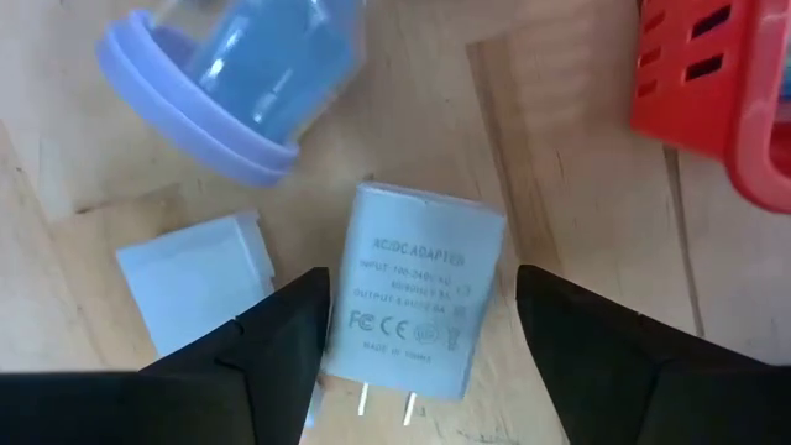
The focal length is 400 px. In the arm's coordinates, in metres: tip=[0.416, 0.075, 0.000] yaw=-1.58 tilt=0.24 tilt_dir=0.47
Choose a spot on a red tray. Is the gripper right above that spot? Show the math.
Red tray: pixel (716, 100)
Spot straight below the gripper: (432, 287)
Gap right in the picture ≈ 0.043 m
Gap up in the picture ≈ 0.043 m
Picture right, in the arm's axes = (cos(yaw), sin(yaw)) = (cos(-1.58), sin(-1.58)) = (-0.009, -1.000)
Picture up, in the arm's axes = (-sin(yaw), cos(yaw)) = (1.000, -0.009)
Move = gap right × picture right + gap up × picture up = 0.043 × (-0.009, -1.000) + 0.043 × (1.000, -0.009) = (0.043, -0.043) m
Goal = tip + move = (0.416, 0.075) + (0.043, -0.043) = (0.459, 0.032) m
Distance to move = √(0.043² + (-0.043)²) = 0.061 m
Lined up (within 0.02 m)? 0.061 ≥ 0.02, so no
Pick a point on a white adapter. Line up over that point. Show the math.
White adapter: pixel (418, 293)
Spot straight below the gripper: (432, 287)
Gap right in the picture ≈ -0.003 m
Gap up in the picture ≈ 0.003 m
Picture right, in the arm's axes = (cos(yaw), sin(yaw)) = (cos(-1.58), sin(-1.58)) = (-0.009, -1.000)
Picture up, in the arm's axes = (-sin(yaw), cos(yaw)) = (1.000, -0.009)
Move = gap right × picture right + gap up × picture up = -0.003 × (-0.009, -1.000) + 0.003 × (1.000, -0.009) = (0.003, 0.003) m
Goal = tip + move = (0.416, 0.075) + (0.003, 0.003) = (0.419, 0.078) m
Distance to move = √(0.003² + 0.003²) = 0.004 m
Lined up before moving (within 0.02 m)? 0.004 < 0.02, so yes
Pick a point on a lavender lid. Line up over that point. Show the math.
Lavender lid: pixel (197, 118)
Spot straight below the gripper: (432, 287)
Gap right in the picture ≈ -0.043 m
Gap up in the picture ≈ 0.042 m
Picture right, in the arm's axes = (cos(yaw), sin(yaw)) = (cos(-1.58), sin(-1.58)) = (-0.009, -1.000)
Picture up, in the arm's axes = (-sin(yaw), cos(yaw)) = (1.000, -0.009)
Move = gap right × picture right + gap up × picture up = -0.043 × (-0.009, -1.000) + 0.042 × (1.000, -0.009) = (0.042, 0.043) m
Goal = tip + move = (0.416, 0.075) + (0.042, 0.043) = (0.458, 0.118) m
Distance to move = √(0.042² + 0.043²) = 0.060 m
Lined up before moving (within 0.02 m)? 0.060 ≥ 0.02, so no
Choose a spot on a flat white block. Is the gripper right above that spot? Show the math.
Flat white block: pixel (203, 291)
Spot straight below the gripper: (432, 287)
Gap right in the picture ≈ -0.059 m
Gap up in the picture ≈ 0.000 m
Picture right, in the arm's axes = (cos(yaw), sin(yaw)) = (cos(-1.58), sin(-1.58)) = (-0.009, -1.000)
Picture up, in the arm's axes = (-sin(yaw), cos(yaw)) = (1.000, -0.009)
Move = gap right × picture right + gap up × picture up = -0.059 × (-0.009, -1.000) + 0.000 × (1.000, -0.009) = (0.001, 0.059) m
Goal = tip + move = (0.416, 0.075) + (0.001, 0.059) = (0.417, 0.134) m
Distance to move = √(0.001² + 0.059²) = 0.059 m
Lined up (within 0.02 m)? 0.059 ≥ 0.02, so no
